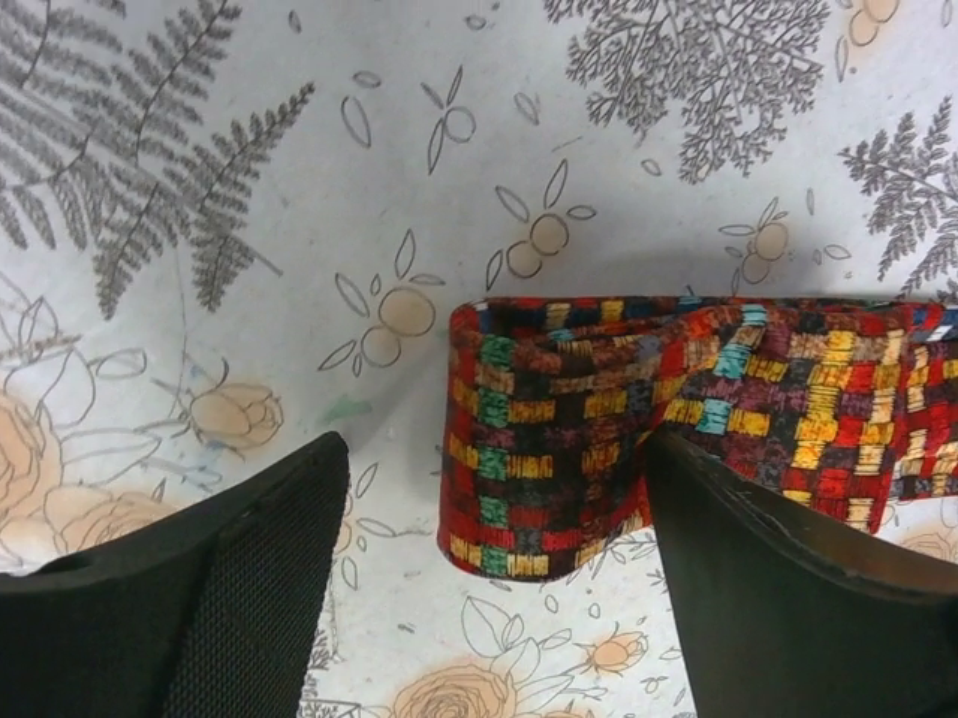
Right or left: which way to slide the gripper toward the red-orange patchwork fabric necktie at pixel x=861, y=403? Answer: right
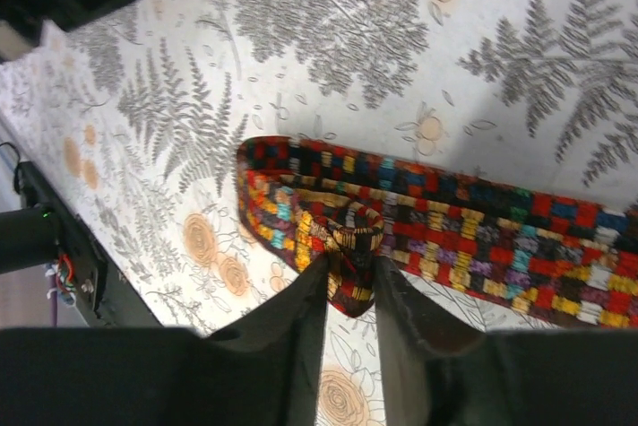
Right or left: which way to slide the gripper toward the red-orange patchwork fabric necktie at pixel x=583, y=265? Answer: right
